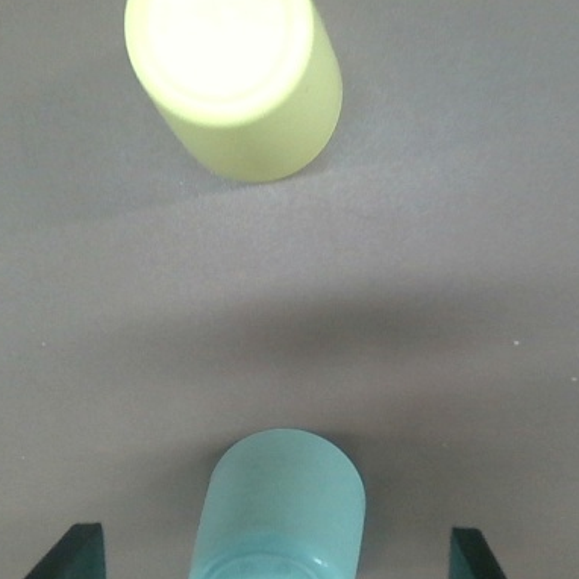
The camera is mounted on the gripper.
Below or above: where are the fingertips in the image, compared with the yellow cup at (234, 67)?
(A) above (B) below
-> (B) below
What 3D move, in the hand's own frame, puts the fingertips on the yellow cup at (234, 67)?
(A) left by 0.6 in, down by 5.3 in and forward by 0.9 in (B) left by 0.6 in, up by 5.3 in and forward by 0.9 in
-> (B) left by 0.6 in, up by 5.3 in and forward by 0.9 in
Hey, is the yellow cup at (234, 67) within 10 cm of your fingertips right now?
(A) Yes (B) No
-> (B) No
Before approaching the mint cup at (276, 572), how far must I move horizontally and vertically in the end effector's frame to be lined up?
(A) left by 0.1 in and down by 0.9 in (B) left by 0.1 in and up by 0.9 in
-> (A) left by 0.1 in and down by 0.9 in
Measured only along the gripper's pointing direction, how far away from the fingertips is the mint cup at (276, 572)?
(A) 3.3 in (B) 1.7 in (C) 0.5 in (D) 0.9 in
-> (D) 0.9 in
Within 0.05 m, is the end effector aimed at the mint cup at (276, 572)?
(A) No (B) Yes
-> (B) Yes
